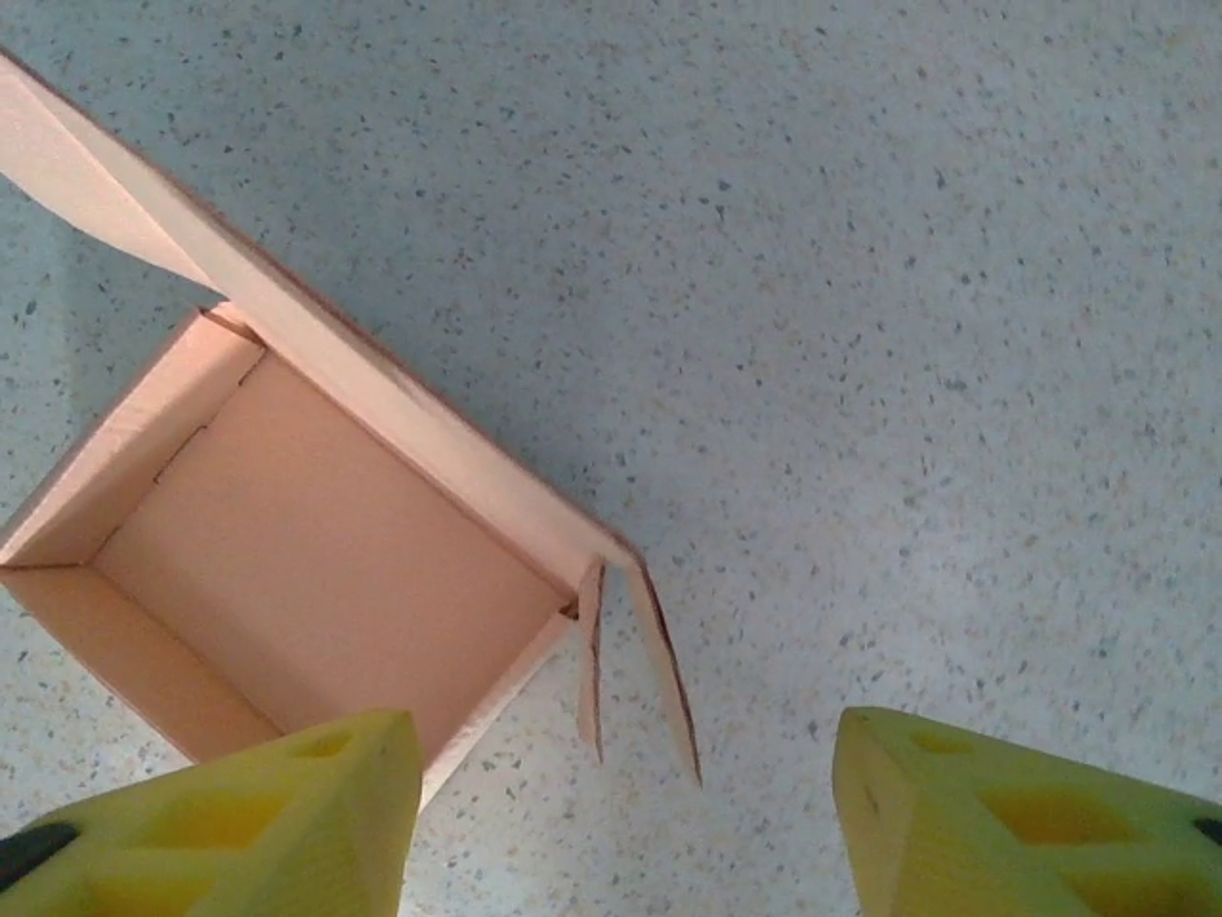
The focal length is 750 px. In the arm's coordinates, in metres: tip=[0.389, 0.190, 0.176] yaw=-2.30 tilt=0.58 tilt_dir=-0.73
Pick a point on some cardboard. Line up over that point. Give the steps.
Cardboard: at (281, 545)
Going straight down, the gripper lands at: (623, 627)
Gap right in the picture ≈ -0.119 m
Gap up in the picture ≈ 0.029 m
Picture right, in the arm's axes = (cos(yaw), sin(yaw)) = (cos(-2.30), sin(-2.30)) = (-0.666, -0.746)
Picture up, in the arm's axes = (-sin(yaw), cos(yaw)) = (0.746, -0.666)
Move = gap right × picture right + gap up × picture up = -0.119 × (-0.666, -0.746) + 0.029 × (0.746, -0.666) = (0.101, 0.069) m
New position = tip + move = (0.389, 0.190) + (0.101, 0.069) = (0.490, 0.259) m
Length of the move = √(0.101² + 0.069²) = 0.122 m
Already lined up (within 0.02 m)? 0.122 ≥ 0.02, so no
